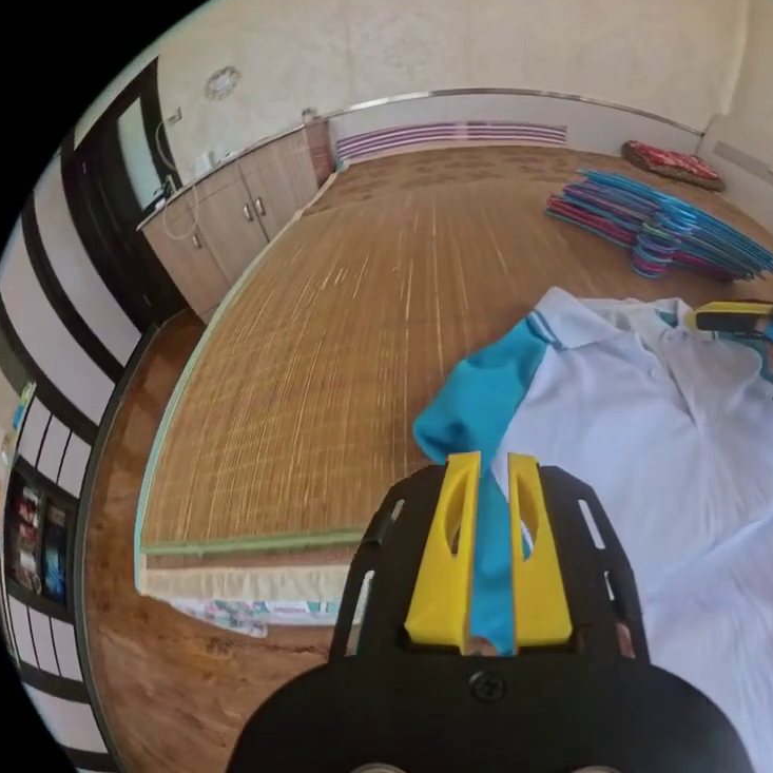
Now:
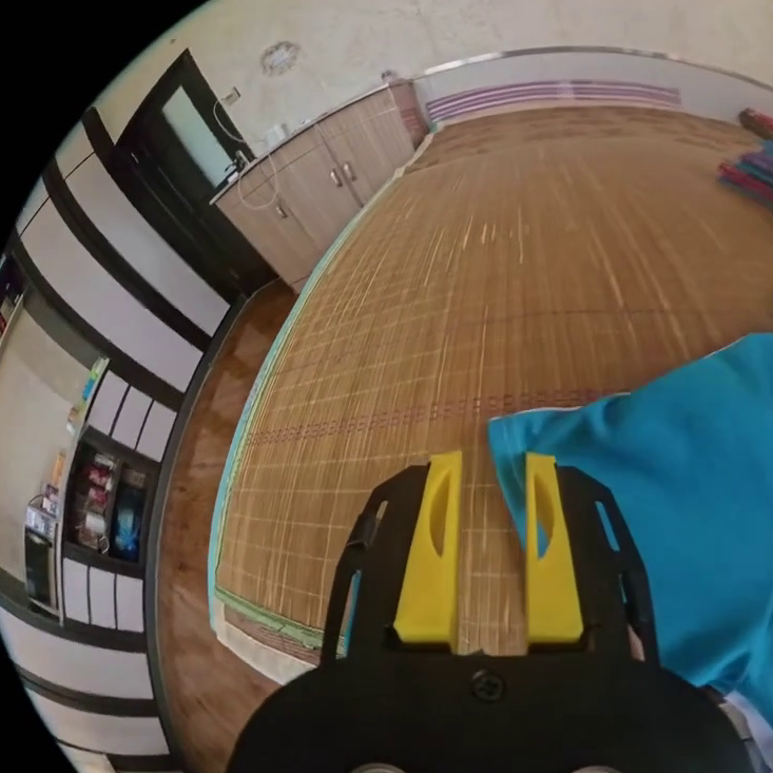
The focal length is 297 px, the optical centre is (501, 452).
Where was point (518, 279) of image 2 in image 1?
[348, 310]
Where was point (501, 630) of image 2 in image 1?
[305, 507]
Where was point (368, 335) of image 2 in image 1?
[253, 354]
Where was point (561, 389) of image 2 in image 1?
[354, 374]
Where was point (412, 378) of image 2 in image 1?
[275, 377]
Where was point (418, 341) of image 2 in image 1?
[282, 355]
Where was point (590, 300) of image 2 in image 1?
[388, 319]
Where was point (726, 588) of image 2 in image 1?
hidden
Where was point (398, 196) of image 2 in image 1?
[290, 241]
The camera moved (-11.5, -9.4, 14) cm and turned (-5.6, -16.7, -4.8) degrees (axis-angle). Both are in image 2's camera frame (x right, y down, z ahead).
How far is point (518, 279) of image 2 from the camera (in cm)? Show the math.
In image 1: (348, 310)
Lens distortion: too large to triangulate
Estimated depth ≈ 28.5 cm
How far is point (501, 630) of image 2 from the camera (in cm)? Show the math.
In image 1: (305, 507)
Lens distortion: too large to triangulate
Estimated depth ≈ 16.2 cm
